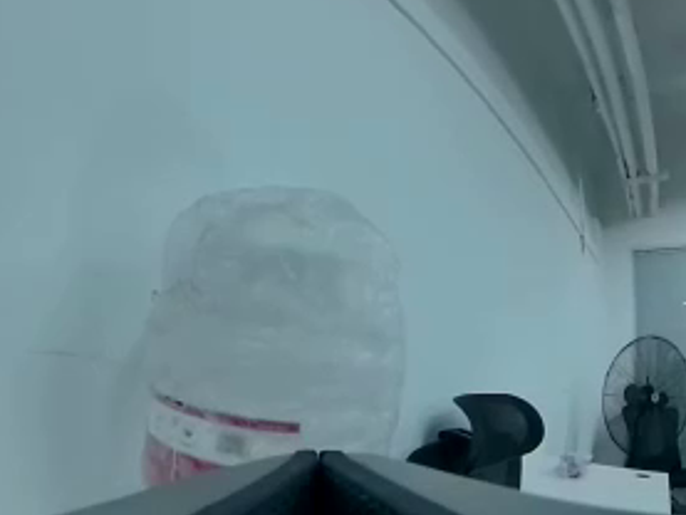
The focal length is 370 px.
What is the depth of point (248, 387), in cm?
27.1
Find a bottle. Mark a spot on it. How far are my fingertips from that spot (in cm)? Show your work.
Where the fingertips would meet: at (336, 443), depth ≈ 11.0 cm
Bottle: at (273, 340), depth ≈ 27.7 cm
Ahead = object depth - fingertip depth = 27.7 - 11.0 = 16.7 cm
Right of the fingertips ≈ -3.6 cm
Down from the fingertips ≈ -0.2 cm
Total distance = sqrt(ahead^2 + right^2 + down^2) = sqrt(16.7^2 + (-3.6)^2 + (-0.2)^2) = 17.1 cm
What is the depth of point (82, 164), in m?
0.389
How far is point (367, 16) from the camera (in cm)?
79.0
